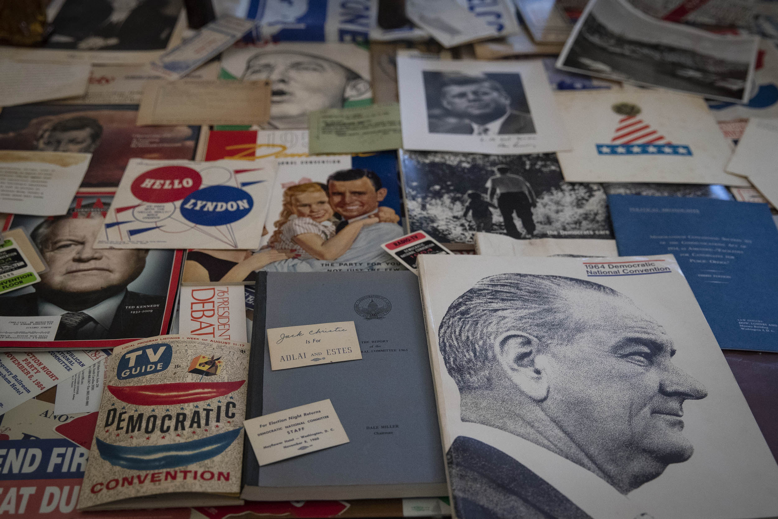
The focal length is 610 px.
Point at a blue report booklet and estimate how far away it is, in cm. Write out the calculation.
Position in the image: (352, 389)
Endpoints: (331, 272), (367, 498)
Size in pixels = √((367 − 331)² + (498 − 272)²) = 229 px
True size ≈ 18.6 cm
Depth = focal length × true size / size in pixels = 610 × 18.6 / 229 = 49.5 cm
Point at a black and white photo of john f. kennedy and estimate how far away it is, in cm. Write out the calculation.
Position in the image: (477, 103)
Endpoints: (426, 97), (529, 110)
Size in pixels = √((529 − 426)² + (110 − 97)²) = 104 px
True size ≈ 12.9 cm
Depth = focal length × true size / size in pixels = 610 × 12.9 / 104 = 75.7 cm
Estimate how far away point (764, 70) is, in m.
0.829
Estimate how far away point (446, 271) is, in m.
0.560
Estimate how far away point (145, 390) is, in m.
0.492
